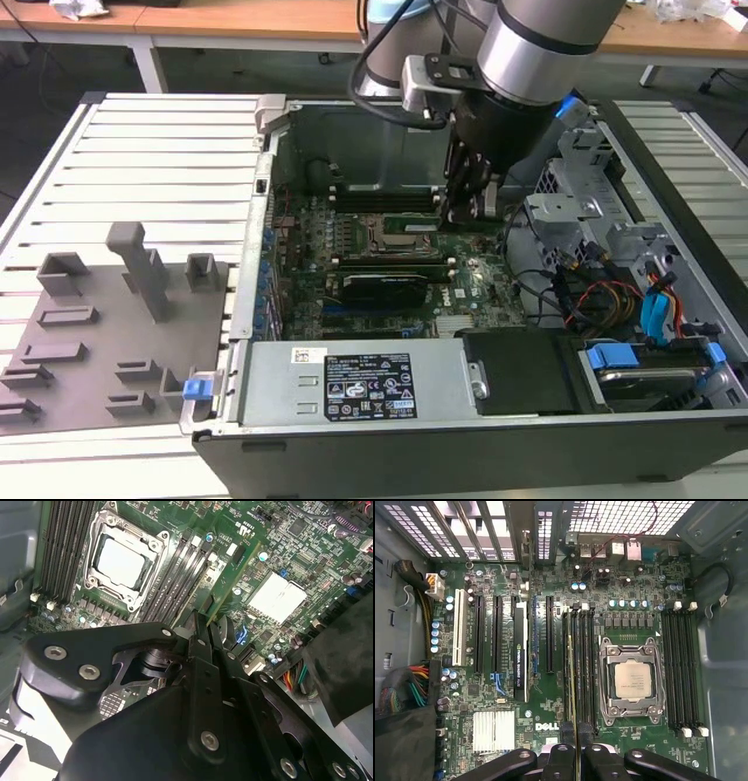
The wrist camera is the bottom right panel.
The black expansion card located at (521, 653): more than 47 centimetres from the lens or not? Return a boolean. False
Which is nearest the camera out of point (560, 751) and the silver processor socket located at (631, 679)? Point (560, 751).
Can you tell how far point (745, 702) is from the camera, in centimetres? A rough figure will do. Approx. 22 centimetres.
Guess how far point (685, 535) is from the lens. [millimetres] Approx. 248 millimetres.
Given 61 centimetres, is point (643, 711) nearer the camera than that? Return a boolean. True
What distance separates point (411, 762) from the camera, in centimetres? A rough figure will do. Approx. 19 centimetres.
